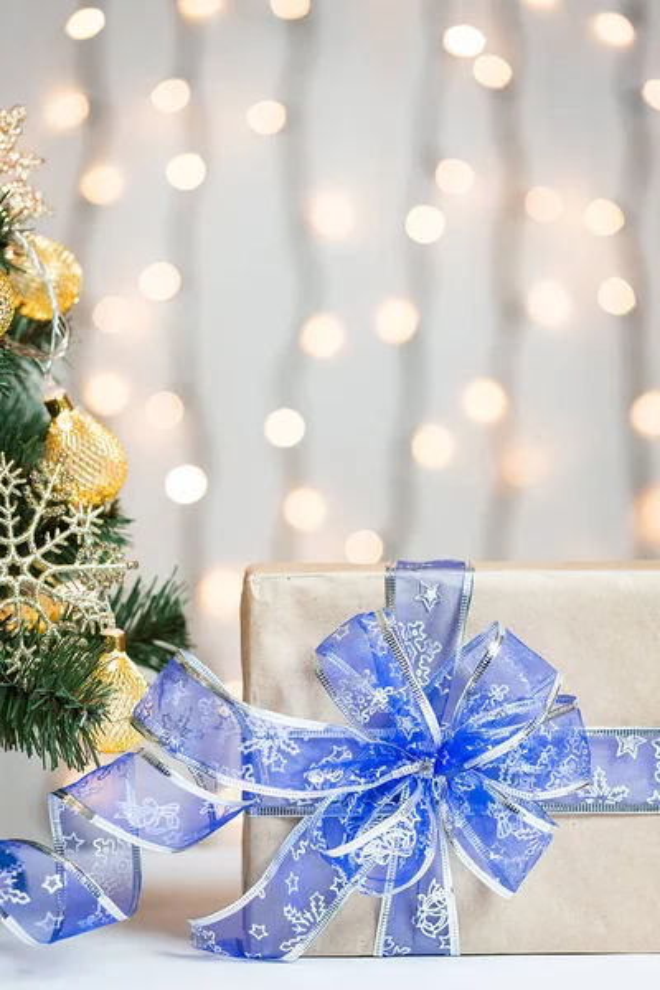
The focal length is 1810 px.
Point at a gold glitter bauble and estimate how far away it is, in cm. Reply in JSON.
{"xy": [121, 697], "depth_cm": 84.2}
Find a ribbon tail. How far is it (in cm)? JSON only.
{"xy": [281, 903], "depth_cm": 77.9}
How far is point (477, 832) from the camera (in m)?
0.776
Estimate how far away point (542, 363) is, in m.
1.039
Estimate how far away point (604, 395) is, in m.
1.039
